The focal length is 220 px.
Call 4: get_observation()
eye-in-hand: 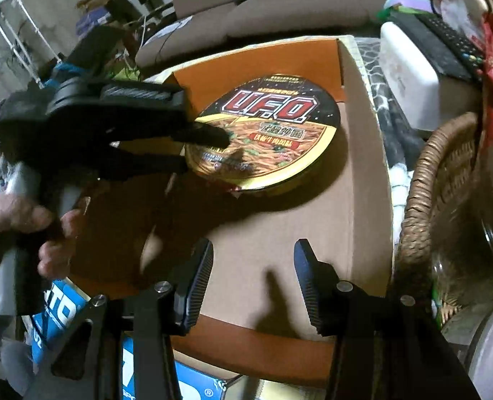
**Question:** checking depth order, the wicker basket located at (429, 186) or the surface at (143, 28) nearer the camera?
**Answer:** the wicker basket located at (429, 186)

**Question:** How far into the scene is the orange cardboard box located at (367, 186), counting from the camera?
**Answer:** 14.8 centimeters

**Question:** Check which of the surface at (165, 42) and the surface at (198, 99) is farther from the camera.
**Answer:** the surface at (165, 42)

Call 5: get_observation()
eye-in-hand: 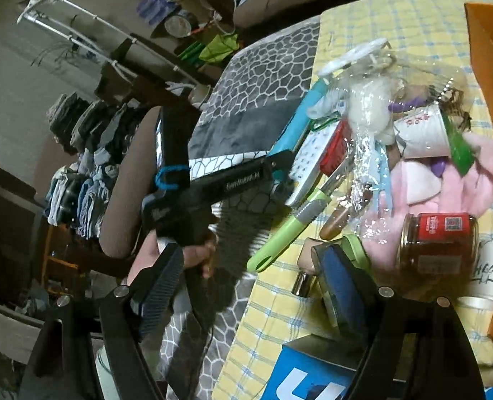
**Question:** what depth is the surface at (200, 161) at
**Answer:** 45.1 centimeters

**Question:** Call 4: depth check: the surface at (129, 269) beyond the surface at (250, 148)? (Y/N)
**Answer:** Y

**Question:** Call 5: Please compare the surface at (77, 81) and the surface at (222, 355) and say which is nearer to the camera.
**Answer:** the surface at (222, 355)

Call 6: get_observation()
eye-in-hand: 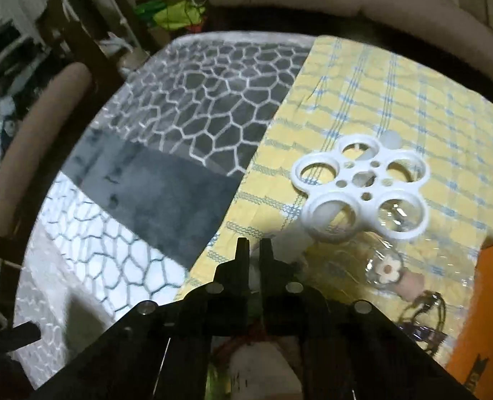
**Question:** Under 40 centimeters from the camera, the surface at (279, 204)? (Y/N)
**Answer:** Y

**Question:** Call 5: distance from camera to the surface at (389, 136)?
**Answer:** 15.9 centimeters

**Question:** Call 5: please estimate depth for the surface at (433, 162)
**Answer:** 14.6 centimeters

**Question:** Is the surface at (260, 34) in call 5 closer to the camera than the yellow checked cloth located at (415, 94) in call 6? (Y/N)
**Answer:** N

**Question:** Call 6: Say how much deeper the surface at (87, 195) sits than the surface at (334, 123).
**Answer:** 4.3 centimeters

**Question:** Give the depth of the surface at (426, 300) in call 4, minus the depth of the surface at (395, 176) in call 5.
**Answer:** -8.4 centimeters

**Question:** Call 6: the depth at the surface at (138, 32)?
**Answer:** 86.5 centimeters

